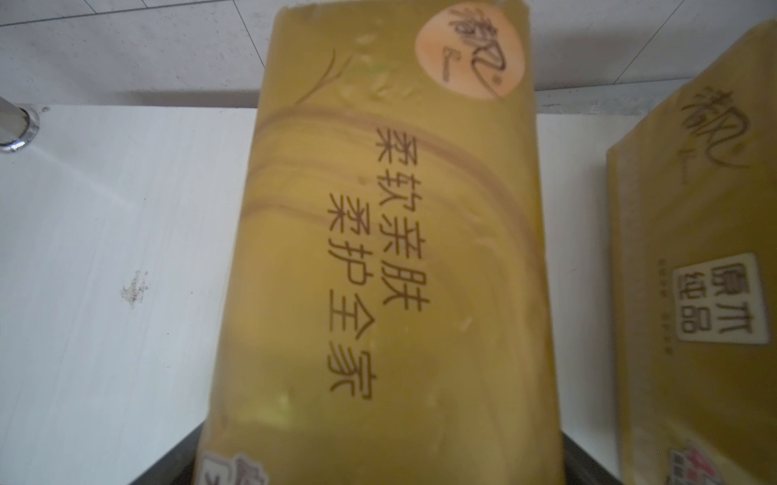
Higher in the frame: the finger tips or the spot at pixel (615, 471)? The finger tips are higher in the frame.
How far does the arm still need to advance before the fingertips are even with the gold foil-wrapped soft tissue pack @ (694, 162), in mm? Close to 33 millimeters.
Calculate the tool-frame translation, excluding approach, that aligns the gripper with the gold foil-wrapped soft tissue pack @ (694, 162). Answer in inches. Shift 4.2 inches right and 2.9 inches up.
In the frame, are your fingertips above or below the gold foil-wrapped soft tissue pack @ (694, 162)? The fingertips appear below the gold foil-wrapped soft tissue pack @ (694, 162) in the frame.
